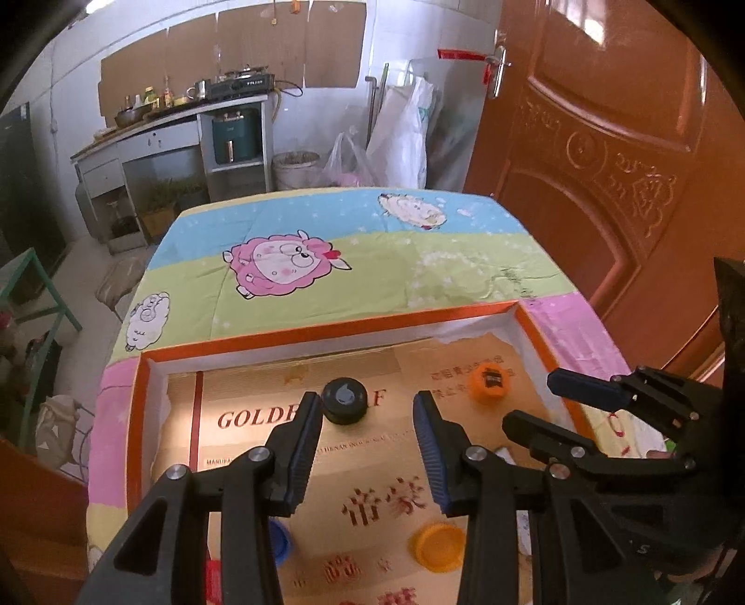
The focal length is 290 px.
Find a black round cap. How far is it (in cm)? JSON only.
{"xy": [345, 400], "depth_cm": 17.1}
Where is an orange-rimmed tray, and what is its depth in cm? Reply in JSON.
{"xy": [326, 332], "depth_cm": 18.9}
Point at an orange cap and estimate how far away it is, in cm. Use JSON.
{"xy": [489, 383], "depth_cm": 18.5}
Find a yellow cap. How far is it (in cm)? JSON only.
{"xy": [438, 545], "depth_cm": 11.8}
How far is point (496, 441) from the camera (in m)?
0.168
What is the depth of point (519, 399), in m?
0.191
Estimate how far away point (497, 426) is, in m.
0.176
